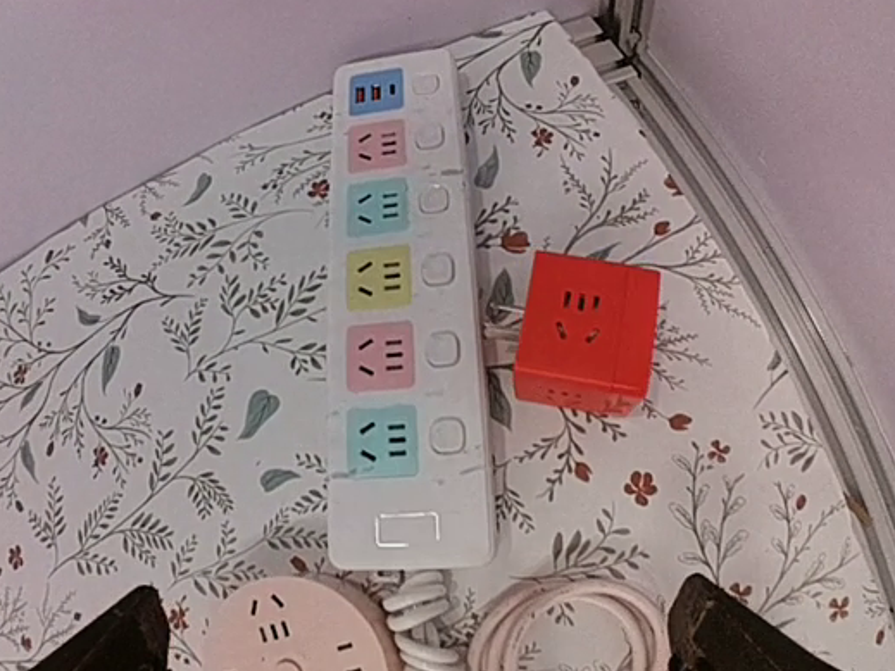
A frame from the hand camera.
**Which of the pink round socket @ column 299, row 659 or the power strip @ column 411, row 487 survives longer if the picture is cropped downward from its top?**
The pink round socket.

**Tearing strips off a print of this image starting at its top, which of the pink round socket or the power strip is torn away first?**
The power strip.

**Which vertical edge of the frame is the closest one to the pink round socket, right or left?**
Left.

